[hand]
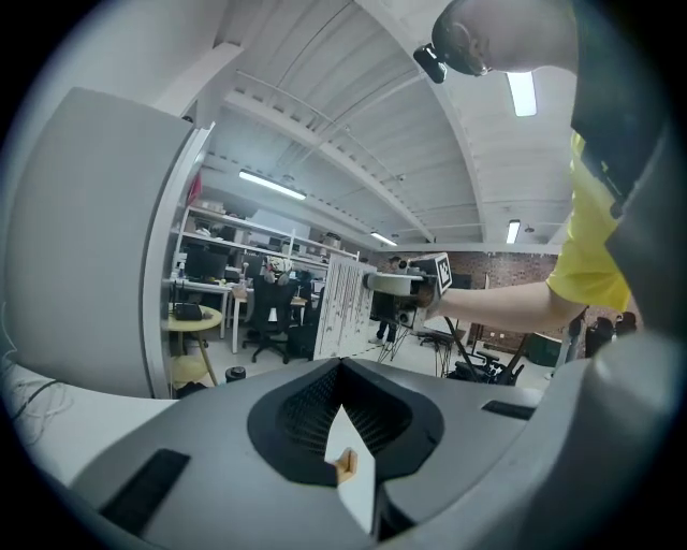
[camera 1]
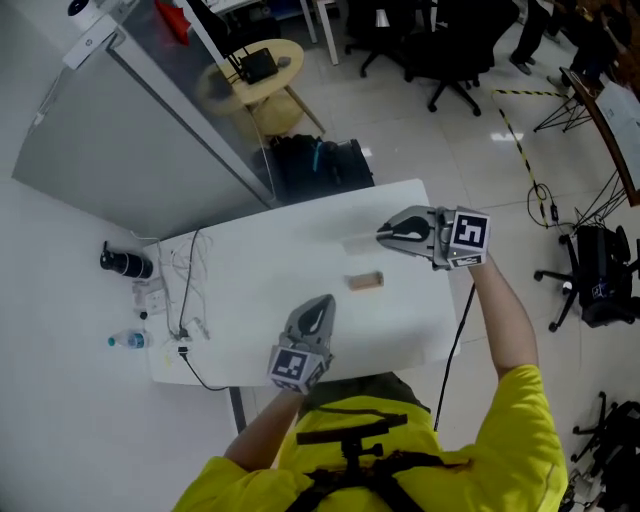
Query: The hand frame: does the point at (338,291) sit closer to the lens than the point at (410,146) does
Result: Yes.
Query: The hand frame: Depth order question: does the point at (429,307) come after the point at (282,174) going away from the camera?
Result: No.
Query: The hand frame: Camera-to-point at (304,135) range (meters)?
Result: 1.59m from the camera.
